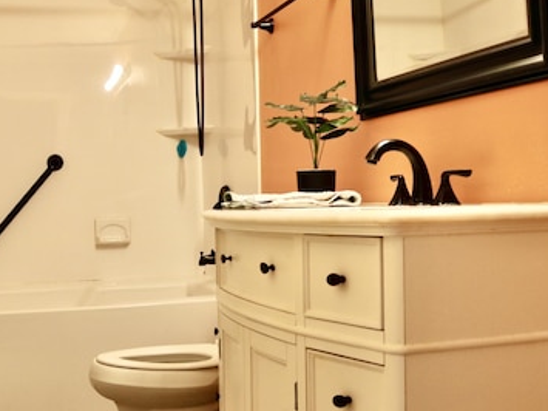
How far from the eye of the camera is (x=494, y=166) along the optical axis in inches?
69.0

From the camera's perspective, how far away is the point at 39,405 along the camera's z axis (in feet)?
10.4

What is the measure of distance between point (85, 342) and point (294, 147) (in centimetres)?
115

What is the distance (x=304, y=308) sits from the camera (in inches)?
61.2

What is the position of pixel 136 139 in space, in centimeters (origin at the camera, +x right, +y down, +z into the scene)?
(-67, -32, 404)

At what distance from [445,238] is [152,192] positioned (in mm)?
2856

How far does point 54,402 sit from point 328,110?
1.68 meters

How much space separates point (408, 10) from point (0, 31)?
2431 mm

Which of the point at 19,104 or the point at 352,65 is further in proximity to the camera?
the point at 19,104

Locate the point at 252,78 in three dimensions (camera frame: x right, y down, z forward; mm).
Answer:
(-86, -504, 3266)

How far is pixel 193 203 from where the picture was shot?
4116 mm

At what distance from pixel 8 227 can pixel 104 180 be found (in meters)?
0.49

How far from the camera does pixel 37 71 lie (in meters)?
3.92

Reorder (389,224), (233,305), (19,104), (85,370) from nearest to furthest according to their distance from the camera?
(389,224) → (233,305) → (85,370) → (19,104)

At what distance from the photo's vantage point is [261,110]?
3.21 m

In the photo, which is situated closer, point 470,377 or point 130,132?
point 470,377

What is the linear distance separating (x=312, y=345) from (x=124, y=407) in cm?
125

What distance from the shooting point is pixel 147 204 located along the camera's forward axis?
405 centimetres

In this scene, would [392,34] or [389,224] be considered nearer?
[389,224]

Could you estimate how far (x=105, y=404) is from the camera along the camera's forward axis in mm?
3253

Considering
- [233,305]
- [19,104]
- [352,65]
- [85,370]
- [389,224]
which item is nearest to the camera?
[389,224]

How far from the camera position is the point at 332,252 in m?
1.47

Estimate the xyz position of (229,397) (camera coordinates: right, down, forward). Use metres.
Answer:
(-0.10, 0.45, 1.95)
